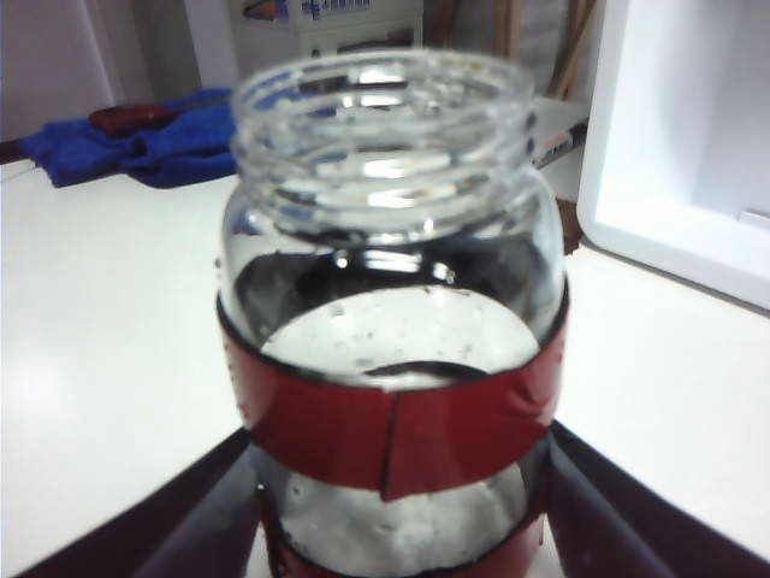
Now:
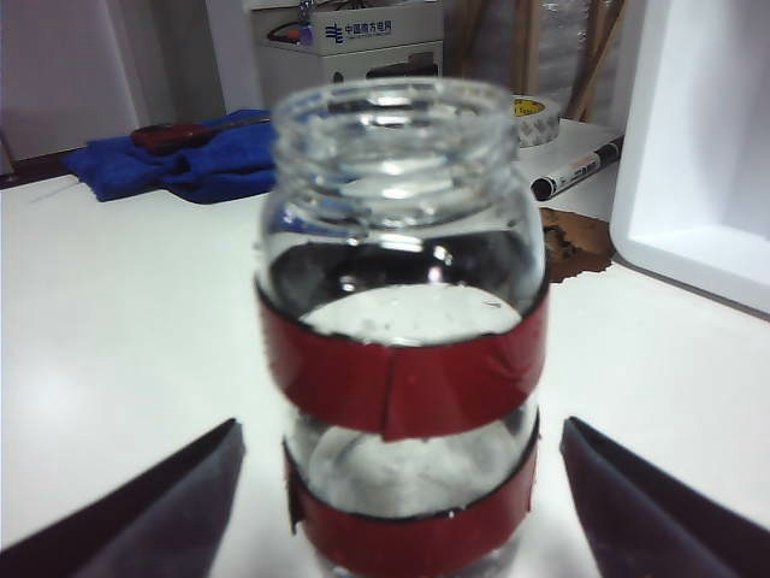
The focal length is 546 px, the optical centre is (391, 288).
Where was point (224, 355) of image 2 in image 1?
[175, 349]
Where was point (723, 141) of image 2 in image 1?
[691, 119]
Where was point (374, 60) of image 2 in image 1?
[354, 37]
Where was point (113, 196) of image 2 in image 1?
[70, 182]
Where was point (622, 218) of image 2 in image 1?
[589, 200]
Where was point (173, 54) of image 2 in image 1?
[148, 31]
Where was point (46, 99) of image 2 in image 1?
[17, 79]
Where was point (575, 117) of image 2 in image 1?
[558, 94]
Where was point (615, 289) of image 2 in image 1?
[585, 274]
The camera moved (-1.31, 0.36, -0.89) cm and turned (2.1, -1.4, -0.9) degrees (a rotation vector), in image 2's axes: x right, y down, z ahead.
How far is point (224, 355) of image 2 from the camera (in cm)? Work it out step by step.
In image 1: (175, 349)
Lens distortion: small
With the camera's turn undone = (175, 349) rotated by (-2.1, 1.4, 0.9) degrees = (188, 365)
Disparity in x = 188 - 224 = -36 px
Pixels from centre = 188 - 391 = -203 px
Depth = (focal length * move right - pixels from centre * move ahead) / disparity = (546 * (-1.31) - (-203) * (-0.89)) / (-36) = (-715.26 - 180.67) / (-36) = -895.93 / (-36) = 24.9 cm
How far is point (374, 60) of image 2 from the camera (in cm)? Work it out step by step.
In image 1: (354, 37)
Lens distortion: small
With the camera's turn undone = (354, 37) rotated by (-2.1, 1.4, 0.9) degrees = (372, 61)
Disparity in x = 372 - 374 = -2 px, too small to triangulate
Depth ≈ 179.6 cm
